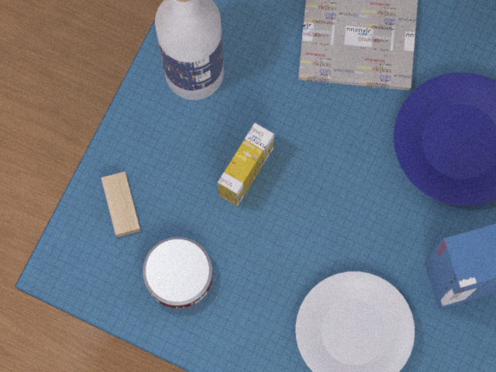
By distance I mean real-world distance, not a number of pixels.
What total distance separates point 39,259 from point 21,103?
819 mm

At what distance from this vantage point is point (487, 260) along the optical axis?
147.3 cm

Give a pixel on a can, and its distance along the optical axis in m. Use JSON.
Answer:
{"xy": [177, 272], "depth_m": 1.607}

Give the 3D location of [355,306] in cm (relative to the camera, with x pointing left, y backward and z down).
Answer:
(-13.3, -162.8, 14.9)

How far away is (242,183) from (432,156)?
10.07 inches

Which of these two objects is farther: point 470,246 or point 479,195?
point 479,195

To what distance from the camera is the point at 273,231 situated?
1654 mm

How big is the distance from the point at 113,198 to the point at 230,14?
28.9 centimetres

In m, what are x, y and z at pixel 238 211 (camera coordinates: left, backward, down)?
(0.012, -1.660, 0.032)

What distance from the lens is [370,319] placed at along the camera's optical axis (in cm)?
162.4

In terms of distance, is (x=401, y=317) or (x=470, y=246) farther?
(x=401, y=317)

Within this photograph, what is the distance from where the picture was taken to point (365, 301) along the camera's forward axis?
1.629 metres

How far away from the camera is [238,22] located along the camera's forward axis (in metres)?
1.718

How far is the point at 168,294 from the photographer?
1.600m

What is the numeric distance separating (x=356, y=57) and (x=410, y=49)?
0.070 meters

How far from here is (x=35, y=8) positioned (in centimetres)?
245.5

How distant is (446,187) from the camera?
1.655 m
